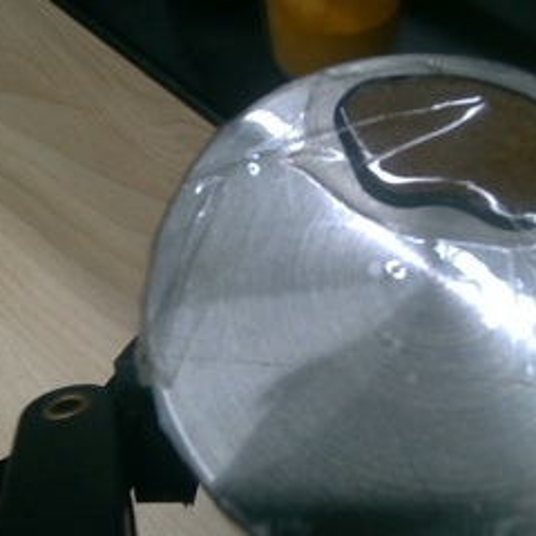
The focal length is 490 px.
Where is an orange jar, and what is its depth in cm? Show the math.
Pixel: (327, 32)
Opposite edges: (271, 37), (394, 37)
Span in pixels = 394 − 271 = 123 px
Physical span ≈ 6.0 cm
Depth = focal length × physical span ÷ span in pixels = 490 × 6.0 ÷ 123 = 23.9 cm
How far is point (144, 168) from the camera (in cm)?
22.4
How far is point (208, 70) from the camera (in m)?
0.237
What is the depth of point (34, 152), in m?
0.228
